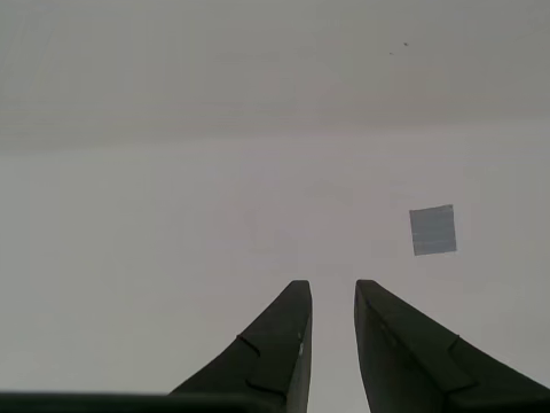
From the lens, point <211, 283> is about 20.6 centimeters away.
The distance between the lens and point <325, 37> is 21.3 centimeters.
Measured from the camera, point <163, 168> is 20.7 centimeters away.
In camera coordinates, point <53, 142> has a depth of 20.3 centimeters.
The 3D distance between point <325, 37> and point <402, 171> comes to 7.3 centimeters.
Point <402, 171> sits 21.7 centimeters from the camera.
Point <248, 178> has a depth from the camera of 21.1 centimeters.
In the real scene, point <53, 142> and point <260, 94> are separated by 9.5 centimeters, point to point.
